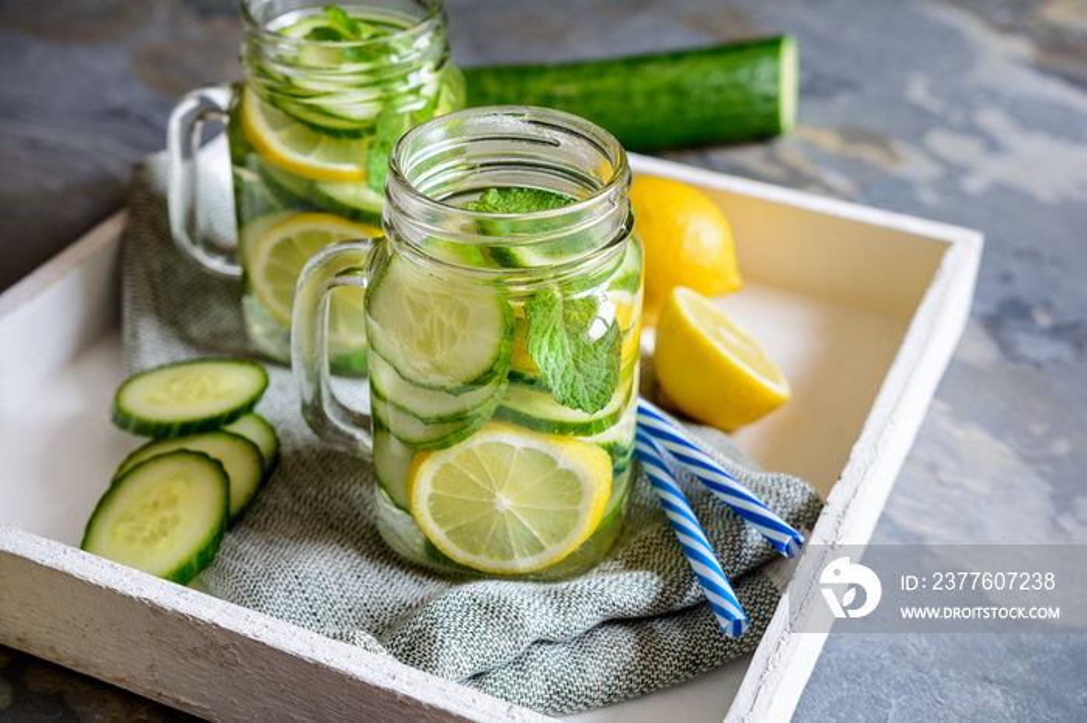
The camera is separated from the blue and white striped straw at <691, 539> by 52 cm.
